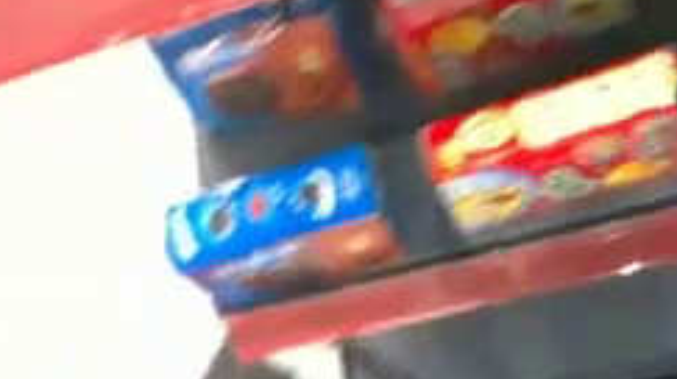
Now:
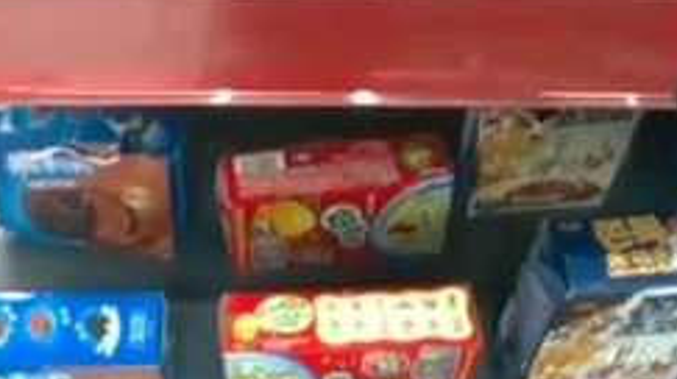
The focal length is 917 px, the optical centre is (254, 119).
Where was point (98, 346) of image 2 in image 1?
[316, 212]
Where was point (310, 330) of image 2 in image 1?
[514, 139]
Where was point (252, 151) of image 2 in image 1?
out of view
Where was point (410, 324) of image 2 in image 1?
[616, 105]
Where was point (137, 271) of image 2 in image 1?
[337, 126]
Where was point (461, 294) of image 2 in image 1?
[664, 56]
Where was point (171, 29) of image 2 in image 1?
out of view
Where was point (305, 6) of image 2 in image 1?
out of view
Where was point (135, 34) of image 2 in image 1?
out of view
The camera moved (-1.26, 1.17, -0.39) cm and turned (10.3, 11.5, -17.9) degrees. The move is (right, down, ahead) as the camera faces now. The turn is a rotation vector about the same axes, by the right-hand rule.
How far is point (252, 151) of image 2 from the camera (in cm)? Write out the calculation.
Match in image 1: out of view, so can't triangulate
Depth by eye ~ 60.9 cm
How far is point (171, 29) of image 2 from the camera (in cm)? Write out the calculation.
Match in image 1: out of view, so can't triangulate
Depth by eye ~ 26.6 cm
